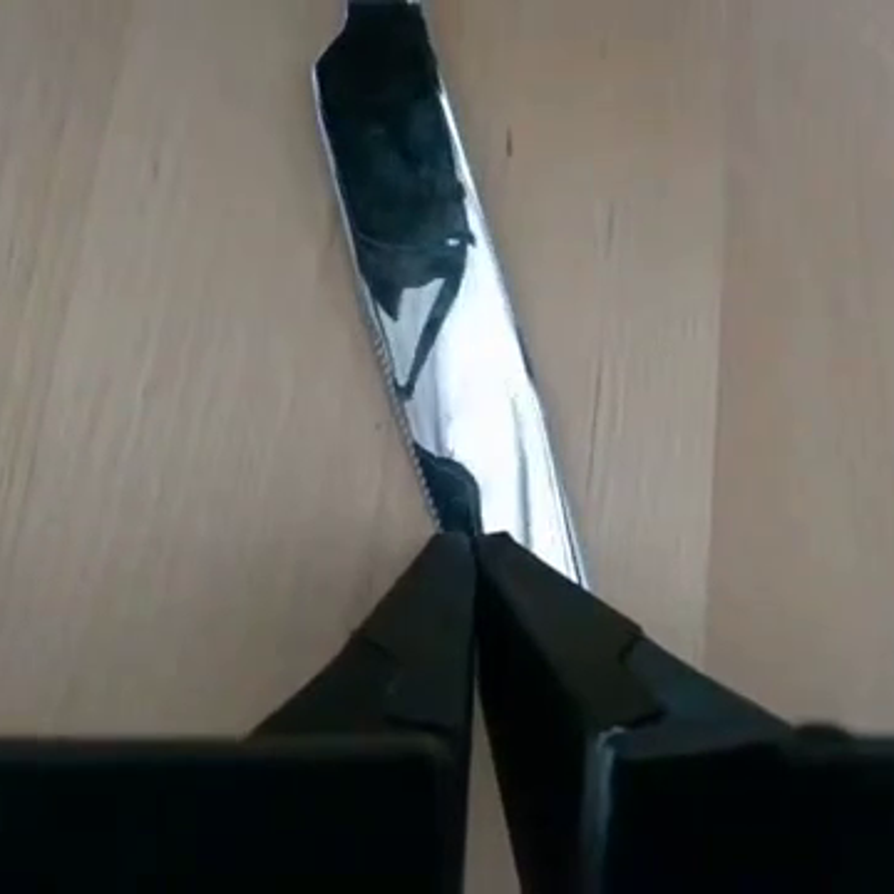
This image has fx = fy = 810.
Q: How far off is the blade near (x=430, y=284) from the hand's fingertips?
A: ~39 mm
